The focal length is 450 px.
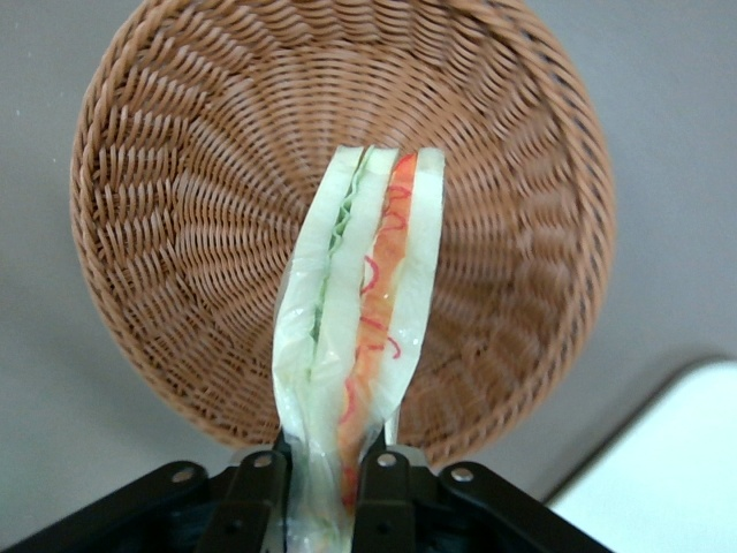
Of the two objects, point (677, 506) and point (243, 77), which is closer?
point (243, 77)

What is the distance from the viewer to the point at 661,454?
301mm

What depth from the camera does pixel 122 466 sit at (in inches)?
14.81

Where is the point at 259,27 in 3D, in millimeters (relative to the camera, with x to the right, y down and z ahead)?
(-59, -135, 235)

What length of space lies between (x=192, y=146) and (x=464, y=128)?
16.4cm

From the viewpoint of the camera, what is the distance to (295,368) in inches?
5.16

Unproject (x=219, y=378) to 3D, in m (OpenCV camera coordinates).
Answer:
(-0.102, 0.064, 0.300)

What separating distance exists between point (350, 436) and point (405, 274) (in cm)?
5.2

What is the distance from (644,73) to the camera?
0.241 meters

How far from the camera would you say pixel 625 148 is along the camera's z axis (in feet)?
0.829

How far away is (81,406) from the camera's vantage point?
36.4cm

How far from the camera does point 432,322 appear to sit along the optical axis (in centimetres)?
28.6

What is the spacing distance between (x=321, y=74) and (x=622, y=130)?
0.567 feet

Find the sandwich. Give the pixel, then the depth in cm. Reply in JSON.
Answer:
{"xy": [363, 334], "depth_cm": 13.6}

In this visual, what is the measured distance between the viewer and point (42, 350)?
0.353 m

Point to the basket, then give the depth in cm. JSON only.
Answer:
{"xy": [174, 230], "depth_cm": 29.6}

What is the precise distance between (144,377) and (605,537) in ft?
1.125

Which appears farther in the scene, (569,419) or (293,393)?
(569,419)

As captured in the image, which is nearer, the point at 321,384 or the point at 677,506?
the point at 321,384
